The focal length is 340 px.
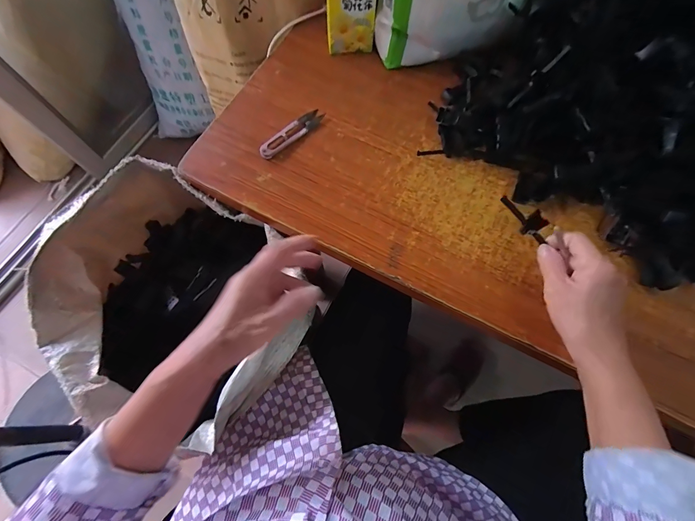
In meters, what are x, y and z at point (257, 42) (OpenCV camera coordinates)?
(-0.166, -0.403, 0.630)

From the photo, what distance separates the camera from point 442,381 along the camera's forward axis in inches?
34.37

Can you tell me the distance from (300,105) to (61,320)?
0.415 metres

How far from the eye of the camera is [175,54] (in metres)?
0.877

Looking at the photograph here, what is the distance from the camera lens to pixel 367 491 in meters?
0.316

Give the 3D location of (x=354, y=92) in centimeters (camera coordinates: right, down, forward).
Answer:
(1.1, -24.2, 49.1)

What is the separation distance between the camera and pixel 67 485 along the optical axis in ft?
0.853

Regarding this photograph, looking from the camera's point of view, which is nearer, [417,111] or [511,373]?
[417,111]

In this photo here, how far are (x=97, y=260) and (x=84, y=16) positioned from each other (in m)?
0.796

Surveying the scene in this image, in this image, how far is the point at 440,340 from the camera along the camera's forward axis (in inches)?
36.61

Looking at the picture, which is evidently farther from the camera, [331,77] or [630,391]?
[331,77]

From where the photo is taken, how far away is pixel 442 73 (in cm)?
48.8

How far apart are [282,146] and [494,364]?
0.776 m

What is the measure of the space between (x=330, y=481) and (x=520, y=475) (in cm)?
36.6

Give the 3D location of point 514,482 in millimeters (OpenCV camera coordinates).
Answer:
(252, 335, 517)

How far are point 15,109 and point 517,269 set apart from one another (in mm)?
1285

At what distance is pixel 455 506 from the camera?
0.380 m

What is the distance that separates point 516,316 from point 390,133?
0.283 metres

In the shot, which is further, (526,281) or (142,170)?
(142,170)

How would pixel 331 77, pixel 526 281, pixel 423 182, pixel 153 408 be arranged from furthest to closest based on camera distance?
1. pixel 331 77
2. pixel 423 182
3. pixel 526 281
4. pixel 153 408

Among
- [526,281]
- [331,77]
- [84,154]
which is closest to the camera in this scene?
[526,281]

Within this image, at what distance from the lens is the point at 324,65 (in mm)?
510

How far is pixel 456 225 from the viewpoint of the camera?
420mm
